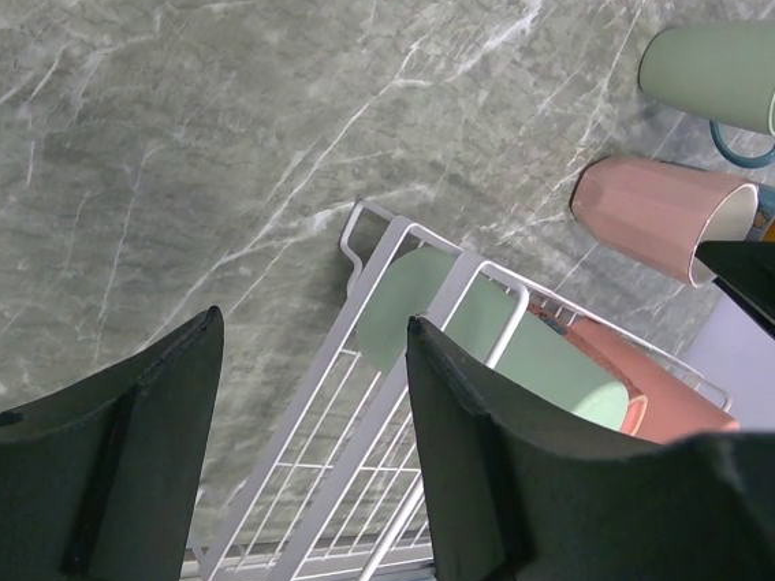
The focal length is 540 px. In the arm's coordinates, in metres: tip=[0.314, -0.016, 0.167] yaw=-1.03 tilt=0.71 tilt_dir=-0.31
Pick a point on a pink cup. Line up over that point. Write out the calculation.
Pink cup: pixel (648, 209)
Where the gripper would land: (157, 184)
Error right in the picture ~ 0.336 m
Error up in the picture ~ -0.052 m
Picture right, in the arm's axes = (cos(yaw), sin(yaw)) = (cos(-1.03), sin(-1.03)) = (0.515, -0.857)
Picture up, in the arm's axes = (-sin(yaw), cos(yaw)) = (0.857, 0.515)
Move = error right * picture right + error up * picture up = 0.336 * (0.515, -0.857) + (-0.052) * (0.857, 0.515) = (0.128, -0.315) m
Target = tip + move = (0.314, -0.016) + (0.128, -0.315) = (0.442, -0.331) m
Distance to move = sqrt(0.128**2 + (-0.315)**2) = 0.340 m
Lined up to begin with (within 0.02 m)? 0.340 >= 0.02, so no
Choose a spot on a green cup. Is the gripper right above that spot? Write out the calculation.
Green cup: pixel (707, 70)
Where the gripper would land: (157, 184)
Error right in the picture ~ 0.391 m
Error up in the picture ~ 0.044 m
Picture right, in the arm's axes = (cos(yaw), sin(yaw)) = (cos(-1.03), sin(-1.03)) = (0.515, -0.857)
Picture up, in the arm's axes = (-sin(yaw), cos(yaw)) = (0.857, 0.515)
Move = error right * picture right + error up * picture up = 0.391 * (0.515, -0.857) + 0.044 * (0.857, 0.515) = (0.239, -0.312) m
Target = tip + move = (0.314, -0.016) + (0.239, -0.312) = (0.553, -0.328) m
Distance to move = sqrt(0.239**2 + (-0.312)**2) = 0.393 m
Lined up (within 0.02 m)? 0.393 >= 0.02, so no
